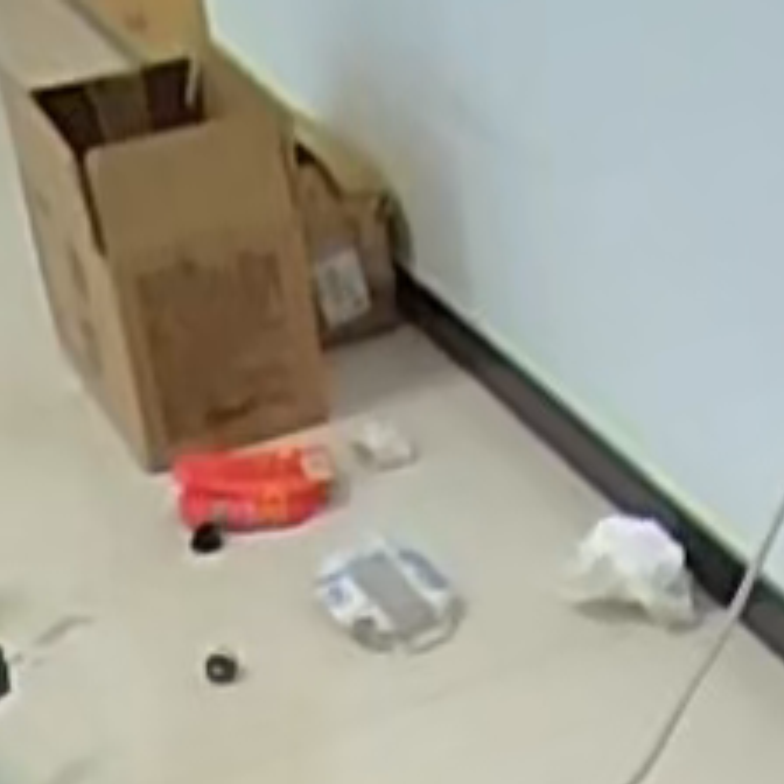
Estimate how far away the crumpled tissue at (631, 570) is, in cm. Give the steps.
Edges: (564, 580), (693, 581)
Physical span ≈ 8.7 cm
Apparent span = √((693 − 564)² + (581 − 580)²) = 129 px
Focal length ≈ 2160 px
Depth = focal length × physical span / apparent span = 2160 × 8.7 / 129 = 145.7 cm
